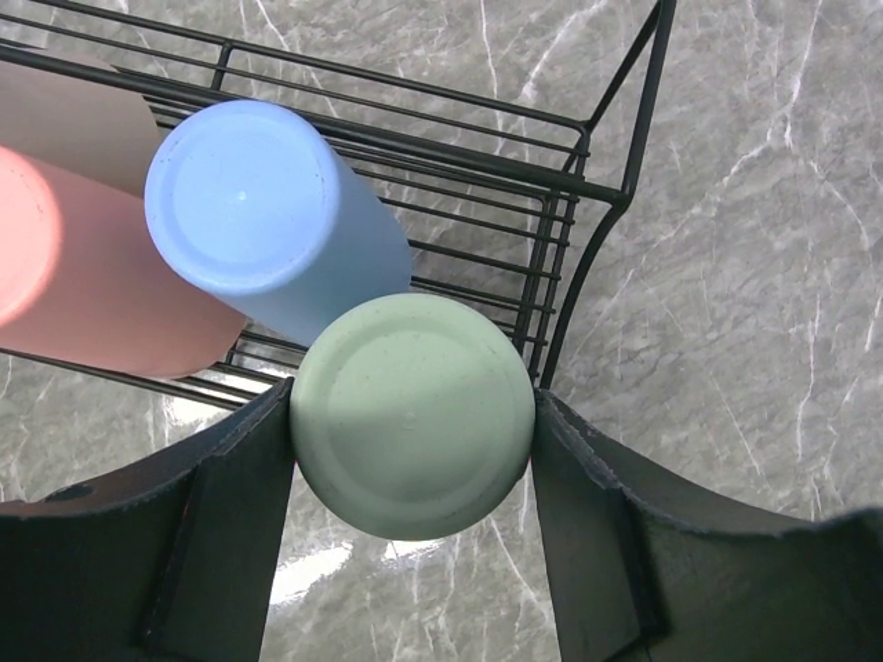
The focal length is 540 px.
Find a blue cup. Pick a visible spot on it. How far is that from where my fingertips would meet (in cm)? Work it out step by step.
Where the fingertips would meet: pixel (418, 398), depth: about 14.9 cm
Blue cup: pixel (257, 207), depth: about 15.9 cm
Ahead = object depth - fingertip depth = 15.9 - 14.9 = 1.0 cm
Right of the fingertips: about -4.8 cm
Down from the fingertips: about -5.5 cm
Distance = sqrt(ahead^2 + right^2 + down^2) = sqrt(1.0^2 + (-4.8)^2 + (-5.5)^2) = 7.4 cm
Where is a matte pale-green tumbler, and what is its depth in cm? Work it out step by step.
Location: (414, 457)
Edges: (412, 294), (412, 539)
Size in the image = 539 - 294 = 245 px
Real size: about 6.0 cm
Distance = focal length * real size / size in the image = 540 * 6.0 / 245 = 13.2 cm
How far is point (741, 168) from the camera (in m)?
0.438
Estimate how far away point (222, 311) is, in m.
0.264
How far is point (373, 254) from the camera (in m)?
0.200
